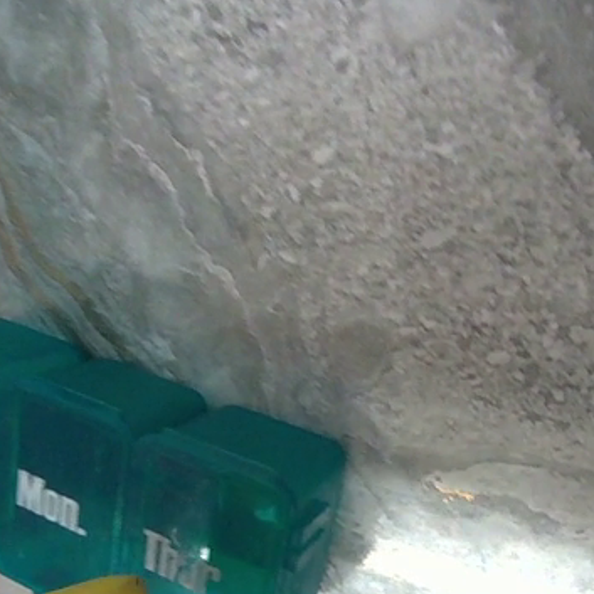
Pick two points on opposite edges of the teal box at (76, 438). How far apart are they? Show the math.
Actual size: about 4.2 cm
Edge pixels: (22, 584), (106, 359)
Size in pixels = sqrt((106 - 22)^2 + (584 - 359)^2) = 240 px
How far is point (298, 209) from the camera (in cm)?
10.8
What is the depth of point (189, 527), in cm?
9.9
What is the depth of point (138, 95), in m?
0.115
